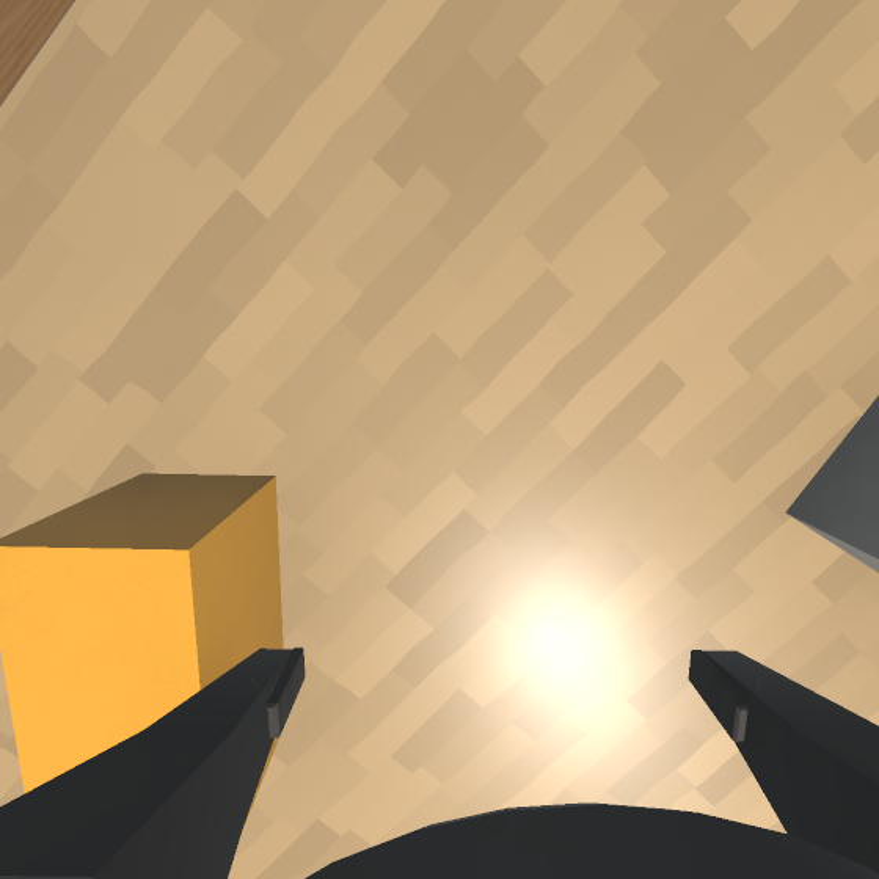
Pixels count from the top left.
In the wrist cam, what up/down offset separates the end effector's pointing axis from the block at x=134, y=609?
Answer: Nudge it 1.9 cm up.
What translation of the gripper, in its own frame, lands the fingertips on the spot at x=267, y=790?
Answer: 6.3 cm to the left, 6.6 cm down and 3.3 cm forward in the gripper frame.
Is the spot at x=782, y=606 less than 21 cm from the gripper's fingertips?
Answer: Yes.
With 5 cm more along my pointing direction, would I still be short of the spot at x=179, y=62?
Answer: No.
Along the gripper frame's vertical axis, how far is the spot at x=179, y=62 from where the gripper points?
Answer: A correction of 12.6 cm up.
